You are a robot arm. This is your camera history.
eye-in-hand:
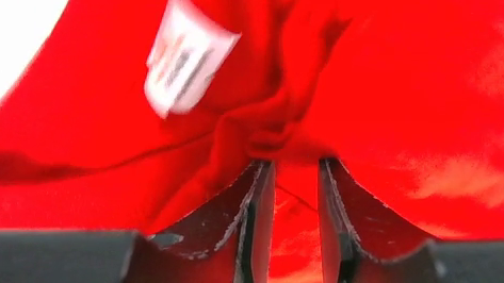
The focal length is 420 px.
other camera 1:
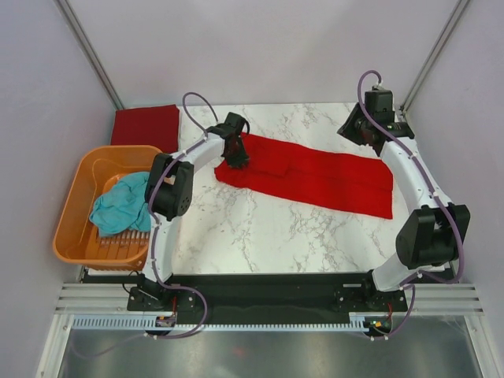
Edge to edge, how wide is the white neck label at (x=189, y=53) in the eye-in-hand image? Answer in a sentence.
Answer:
In reality, the white neck label at (x=189, y=53) in the eye-in-hand image is 19 millimeters wide.
